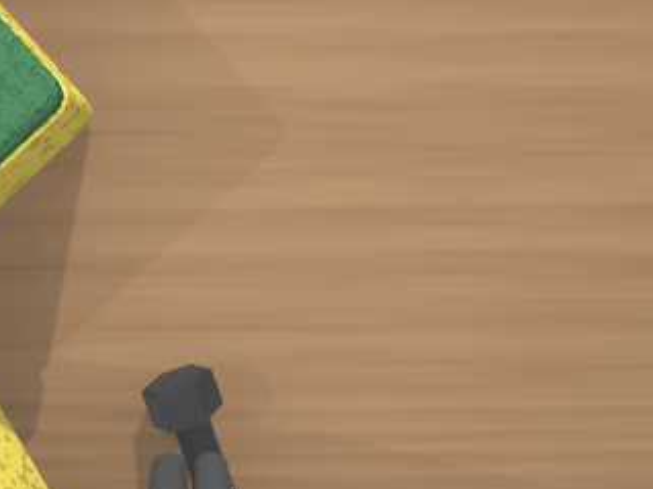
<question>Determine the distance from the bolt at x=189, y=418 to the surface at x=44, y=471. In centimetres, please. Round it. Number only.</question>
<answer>4</answer>
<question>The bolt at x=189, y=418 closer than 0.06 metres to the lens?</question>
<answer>nope</answer>
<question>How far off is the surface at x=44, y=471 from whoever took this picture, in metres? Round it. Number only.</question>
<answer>0.12</answer>
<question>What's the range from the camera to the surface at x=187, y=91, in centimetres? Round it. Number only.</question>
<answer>11</answer>
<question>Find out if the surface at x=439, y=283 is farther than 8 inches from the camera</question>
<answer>nope</answer>
